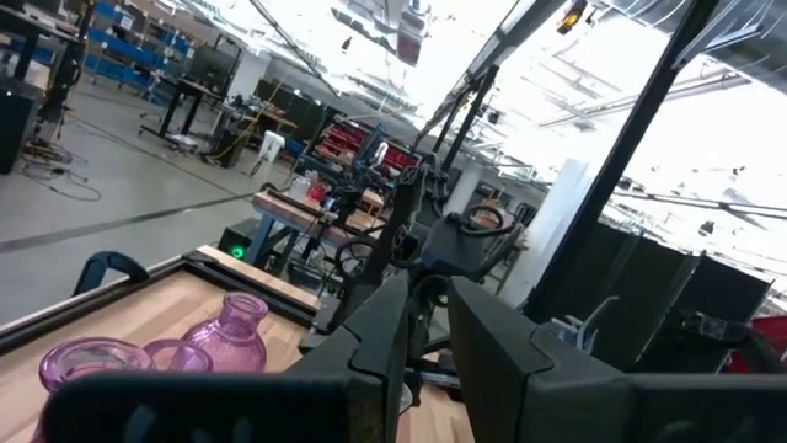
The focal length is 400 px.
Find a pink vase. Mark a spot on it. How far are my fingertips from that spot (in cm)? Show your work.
Where the fingertips would meet: at (432, 294), depth ≈ 11.0 cm
Pink vase: at (225, 336), depth ≈ 26.1 cm
Forward = object depth − fingertip depth = 26.1 − 11.0 = 15.1 cm
Right of the fingertips ≈ -12.2 cm
Down from the fingertips ≈ 5.5 cm
Straight-line distance = √(forward² + right² + down²) = √(15.1² + (-12.2)² + 5.5²) = 20.2 cm
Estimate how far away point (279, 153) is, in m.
5.73
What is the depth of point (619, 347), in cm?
367.7
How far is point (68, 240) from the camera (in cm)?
237.7
